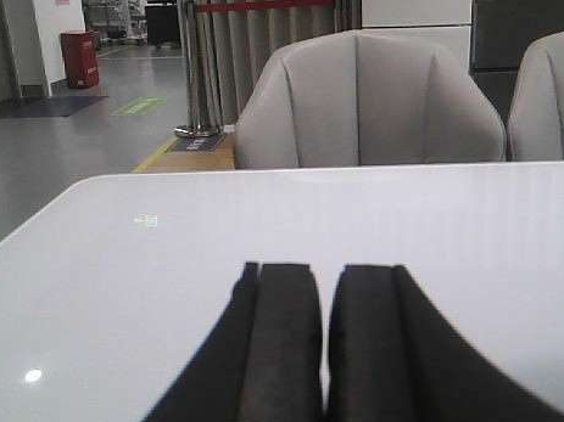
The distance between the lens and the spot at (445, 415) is 2.8 inches.
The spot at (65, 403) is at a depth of 17.1 inches.
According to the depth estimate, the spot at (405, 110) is 43.6 inches from the camera.
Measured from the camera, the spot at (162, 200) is 30.1 inches away.
